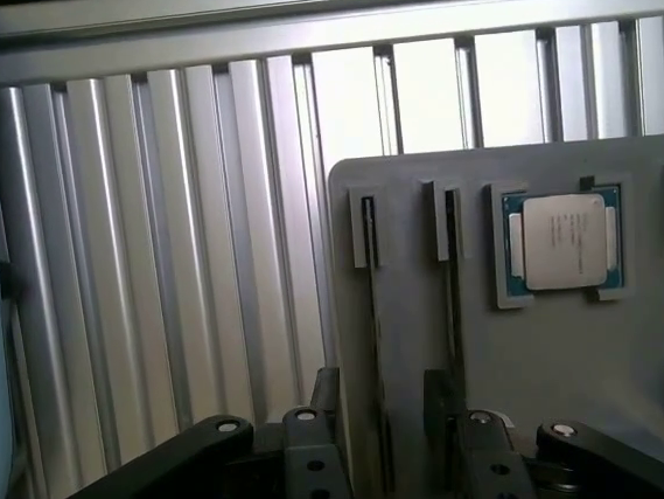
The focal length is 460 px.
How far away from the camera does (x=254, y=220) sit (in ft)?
0.753

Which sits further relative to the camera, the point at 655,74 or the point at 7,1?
the point at 7,1

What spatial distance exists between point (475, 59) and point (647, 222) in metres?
0.115

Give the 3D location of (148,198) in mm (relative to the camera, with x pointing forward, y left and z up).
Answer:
(231, 91, 26)

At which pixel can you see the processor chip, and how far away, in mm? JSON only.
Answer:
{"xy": [560, 241], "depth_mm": 204}

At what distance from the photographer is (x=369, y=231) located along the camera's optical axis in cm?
19.4

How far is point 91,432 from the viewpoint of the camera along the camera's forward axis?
23.7cm

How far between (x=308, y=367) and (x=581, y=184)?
0.160m

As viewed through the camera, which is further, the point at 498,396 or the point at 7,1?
the point at 7,1

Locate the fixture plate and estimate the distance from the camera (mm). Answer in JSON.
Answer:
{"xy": [554, 379], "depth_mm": 221}

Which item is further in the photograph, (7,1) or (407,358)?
(7,1)

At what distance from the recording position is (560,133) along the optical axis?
0.223 meters

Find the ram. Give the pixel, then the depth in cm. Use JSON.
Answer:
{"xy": [374, 332], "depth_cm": 22.2}

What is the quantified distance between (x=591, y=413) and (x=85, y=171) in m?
0.279

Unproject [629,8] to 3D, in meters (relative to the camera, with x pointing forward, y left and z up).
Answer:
(0.219, -0.145, 0.117)

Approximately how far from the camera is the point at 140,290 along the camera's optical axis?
0.765ft

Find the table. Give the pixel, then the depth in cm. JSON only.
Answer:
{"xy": [147, 261], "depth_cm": 23.2}

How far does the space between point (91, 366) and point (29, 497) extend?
0.078m

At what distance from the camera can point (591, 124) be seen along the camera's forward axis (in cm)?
22.3

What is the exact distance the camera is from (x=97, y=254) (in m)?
0.233

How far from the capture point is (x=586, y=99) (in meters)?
0.222
